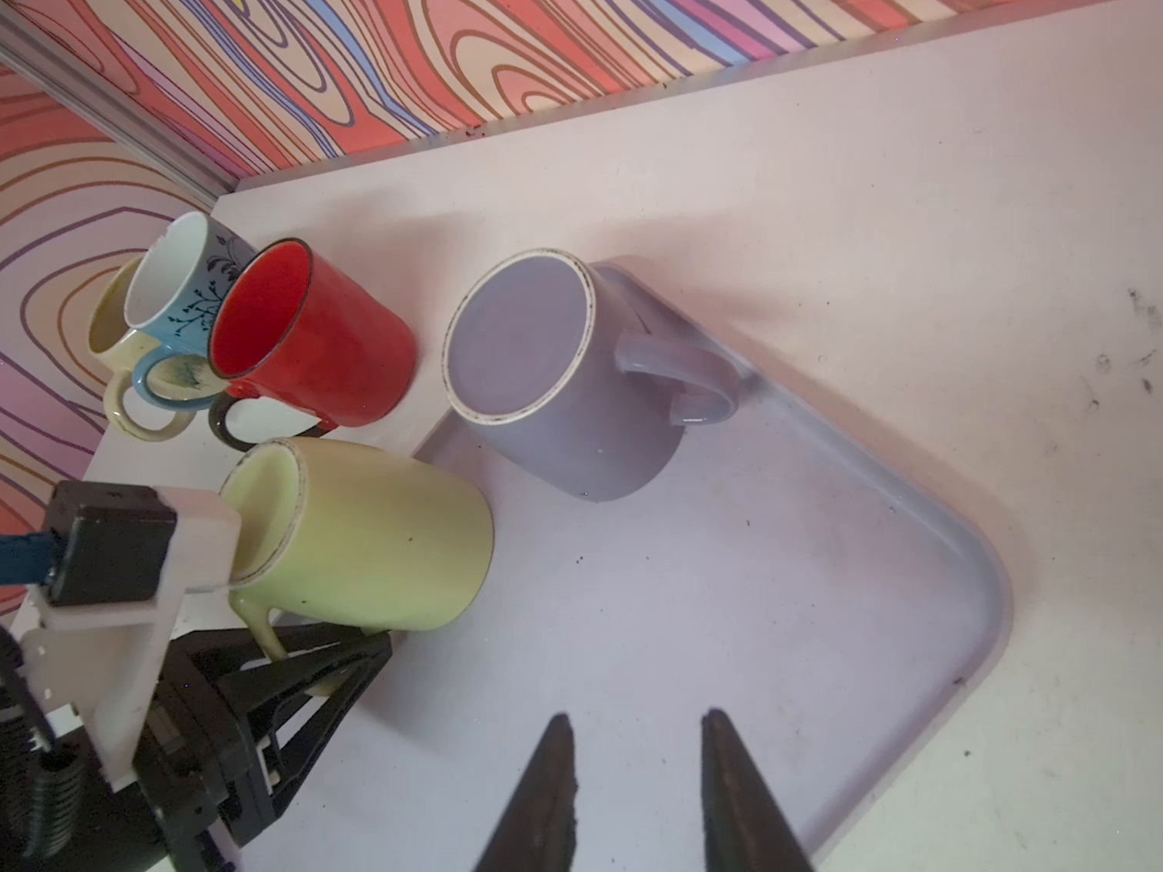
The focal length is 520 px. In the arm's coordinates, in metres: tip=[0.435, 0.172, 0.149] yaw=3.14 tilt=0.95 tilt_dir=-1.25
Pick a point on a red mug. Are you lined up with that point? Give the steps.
Red mug: pixel (321, 346)
Going straight down, the gripper lands at: (756, 709)
Error right in the picture ≈ -0.218 m
Error up in the picture ≈ 0.179 m
Picture right, in the arm's axes = (cos(yaw), sin(yaw)) = (cos(3.14), sin(3.14)) = (-1.000, 0.002)
Picture up, in the arm's axes = (-sin(yaw), cos(yaw)) = (-0.002, -1.000)
Move = error right × picture right + error up × picture up = -0.218 × (-1.000, 0.002) + 0.179 × (-0.002, -1.000) = (0.218, -0.179) m
Target = tip + move = (0.435, 0.172) + (0.218, -0.179) = (0.653, -0.007) m
Distance to move = √(0.218² + (-0.179)²) = 0.282 m
Lined up (within 0.02 m)? 0.282 ≥ 0.02, so no
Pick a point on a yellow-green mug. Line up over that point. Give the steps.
Yellow-green mug: pixel (376, 546)
Going straight down, the gripper lands at: (756, 709)
Error right in the picture ≈ -0.142 m
Error up in the picture ≈ 0.061 m
Picture right, in the arm's axes = (cos(yaw), sin(yaw)) = (cos(3.14), sin(3.14)) = (-1.000, 0.002)
Picture up, in the arm's axes = (-sin(yaw), cos(yaw)) = (-0.002, -1.000)
Move = error right × picture right + error up × picture up = -0.142 × (-1.000, 0.002) + 0.061 × (-0.002, -1.000) = (0.142, -0.061) m
Target = tip + move = (0.435, 0.172) + (0.142, -0.061) = (0.577, 0.111) m
Distance to move = √(0.142² + (-0.061)²) = 0.155 m
Lined up already (within 0.02 m)? 0.155 ≥ 0.02, so no
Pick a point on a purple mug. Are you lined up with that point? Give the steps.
Purple mug: pixel (551, 369)
Going straight down, the gripper lands at: (756, 709)
Error right in the picture ≈ -0.048 m
Error up in the picture ≈ 0.111 m
Picture right, in the arm's axes = (cos(yaw), sin(yaw)) = (cos(3.14), sin(3.14)) = (-1.000, 0.002)
Picture up, in the arm's axes = (-sin(yaw), cos(yaw)) = (-0.002, -1.000)
Move = error right × picture right + error up × picture up = -0.048 × (-1.000, 0.002) + 0.111 × (-0.002, -1.000) = (0.048, -0.111) m
Target = tip + move = (0.435, 0.172) + (0.048, -0.111) = (0.483, 0.061) m
Distance to move = √(0.048² + (-0.111)²) = 0.121 m
Lined up (within 0.02 m)? 0.121 ≥ 0.02, so no
